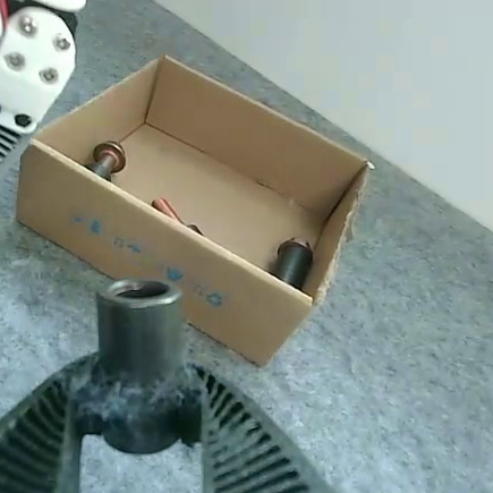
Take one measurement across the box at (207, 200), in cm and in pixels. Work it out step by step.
Actual size ≈ 15.7 cm
Edge pixels: (66, 116), (333, 275)
Size in the image = √((333 - 66)² + (275 - 116)²) = 311 px
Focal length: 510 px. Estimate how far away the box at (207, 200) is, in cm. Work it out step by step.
Distance from the camera = focal length · actual size / size in the image = 510 · 15.7 / 311 = 25.7 cm
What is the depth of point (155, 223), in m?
0.225
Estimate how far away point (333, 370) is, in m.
0.268
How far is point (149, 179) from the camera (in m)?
0.329
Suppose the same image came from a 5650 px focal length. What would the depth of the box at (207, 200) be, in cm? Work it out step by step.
Distance from the camera = focal length · actual size / size in the image = 5650 · 15.7 / 311 = 285.2 cm
